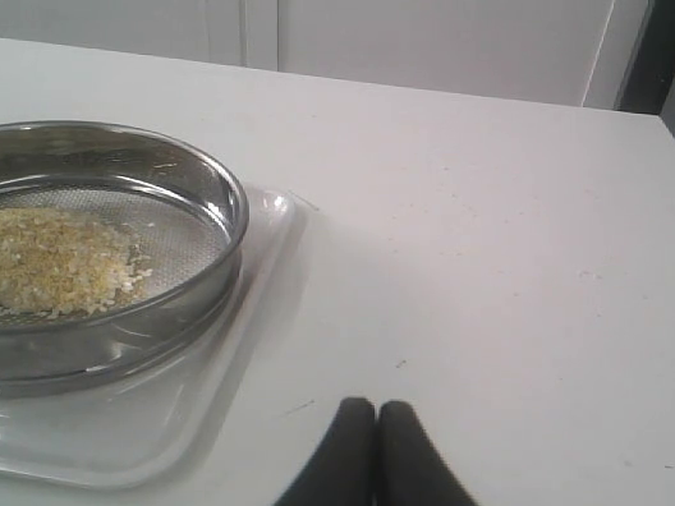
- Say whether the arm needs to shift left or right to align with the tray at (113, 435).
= left
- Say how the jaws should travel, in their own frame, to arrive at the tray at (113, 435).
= Left 12.0 centimeters; down 9.8 centimeters; forward 15.1 centimeters
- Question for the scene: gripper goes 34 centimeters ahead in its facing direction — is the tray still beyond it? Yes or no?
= No
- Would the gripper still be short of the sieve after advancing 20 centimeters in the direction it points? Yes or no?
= Yes
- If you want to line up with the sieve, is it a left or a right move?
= left
